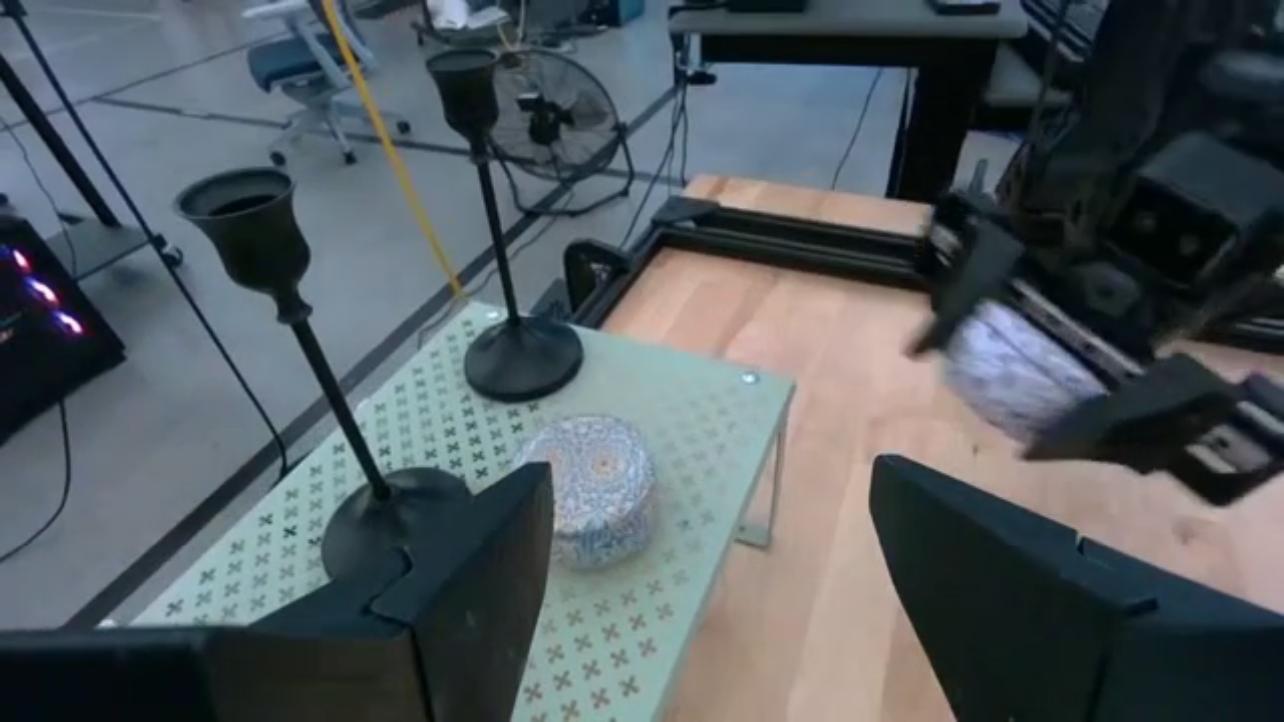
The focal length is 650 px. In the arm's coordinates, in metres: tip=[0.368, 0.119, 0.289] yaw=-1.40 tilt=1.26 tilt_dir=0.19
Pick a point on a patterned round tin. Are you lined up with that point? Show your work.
Patterned round tin: pixel (592, 482)
Spot straight below the gripper: below the picture
Error right in the picture ≈ -0.039 m
Error up in the picture ≈ 0.105 m
Picture right, in the arm's axes = (cos(yaw), sin(yaw)) = (cos(-1.40), sin(-1.40)) = (0.170, -0.985)
Picture up, in the arm's axes = (-sin(yaw), cos(yaw)) = (0.985, 0.170)
Move = error right × picture right + error up × picture up = -0.039 × (0.170, -0.985) + 0.105 × (0.985, 0.170) = (0.097, 0.056) m
New position = tip + move = (0.368, 0.119) + (0.097, 0.056) = (0.465, 0.175) m
Length of the move = √(0.097² + 0.056²) = 0.112 m
Lined up (within 0.02 m)? 0.112 ≥ 0.02, so no
